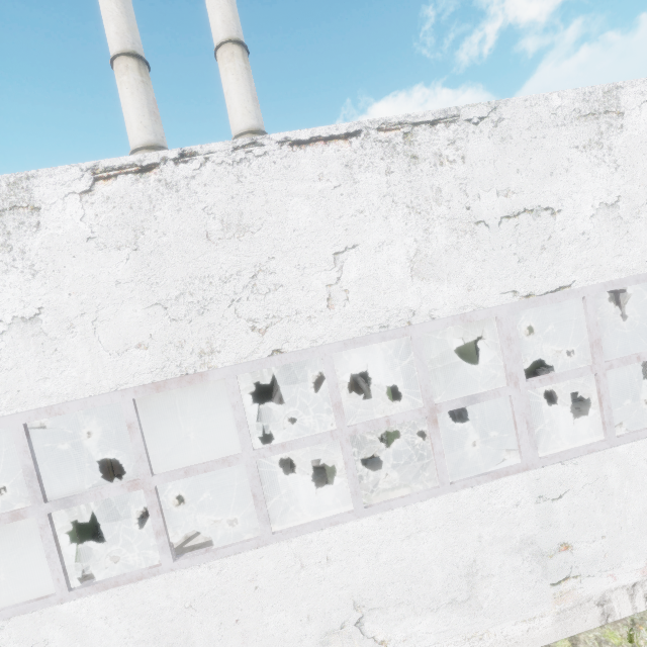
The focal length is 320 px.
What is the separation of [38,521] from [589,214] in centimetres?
851

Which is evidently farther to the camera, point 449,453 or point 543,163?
point 449,453

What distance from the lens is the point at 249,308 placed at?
166 inches

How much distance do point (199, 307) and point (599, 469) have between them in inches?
248

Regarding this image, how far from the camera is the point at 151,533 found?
31.7 ft

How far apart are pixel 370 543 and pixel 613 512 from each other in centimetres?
380

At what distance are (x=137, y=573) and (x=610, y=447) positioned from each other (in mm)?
6966

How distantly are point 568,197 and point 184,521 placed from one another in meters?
12.3

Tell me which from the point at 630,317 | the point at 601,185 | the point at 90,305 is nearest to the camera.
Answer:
the point at 90,305

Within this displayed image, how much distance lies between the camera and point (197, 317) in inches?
163

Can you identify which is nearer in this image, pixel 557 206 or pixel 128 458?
pixel 557 206

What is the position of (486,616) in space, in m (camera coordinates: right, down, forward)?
(2.41, 4.31, 4.77)

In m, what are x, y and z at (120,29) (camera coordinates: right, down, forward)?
(-13.39, -19.40, 21.38)

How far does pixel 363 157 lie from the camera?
431 centimetres

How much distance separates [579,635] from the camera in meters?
4.93

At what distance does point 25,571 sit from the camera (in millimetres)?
9078

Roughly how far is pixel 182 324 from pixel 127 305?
690 millimetres

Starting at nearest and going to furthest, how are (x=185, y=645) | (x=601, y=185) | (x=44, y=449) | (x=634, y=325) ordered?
(x=185, y=645) < (x=601, y=185) < (x=44, y=449) < (x=634, y=325)

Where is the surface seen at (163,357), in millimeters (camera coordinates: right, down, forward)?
(-2037, 431, 4113)

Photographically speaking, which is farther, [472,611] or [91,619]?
[472,611]

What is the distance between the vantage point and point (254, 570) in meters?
4.35

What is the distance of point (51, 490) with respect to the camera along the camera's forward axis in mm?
10125

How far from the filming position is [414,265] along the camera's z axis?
14.6ft
